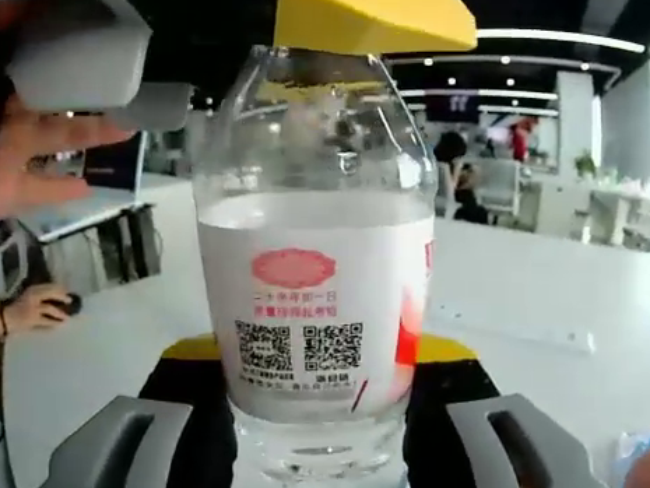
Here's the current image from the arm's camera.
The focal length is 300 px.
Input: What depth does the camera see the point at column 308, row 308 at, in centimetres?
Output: Approx. 6.2 centimeters.
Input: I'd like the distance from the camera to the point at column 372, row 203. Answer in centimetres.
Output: Approx. 6.1 centimeters.
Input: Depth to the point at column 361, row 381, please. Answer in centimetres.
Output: Approx. 7.0 centimeters.
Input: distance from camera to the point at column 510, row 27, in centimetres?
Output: Approx. 259.7 centimeters.
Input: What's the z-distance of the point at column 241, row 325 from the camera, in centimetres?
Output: Approx. 6.7 centimeters.
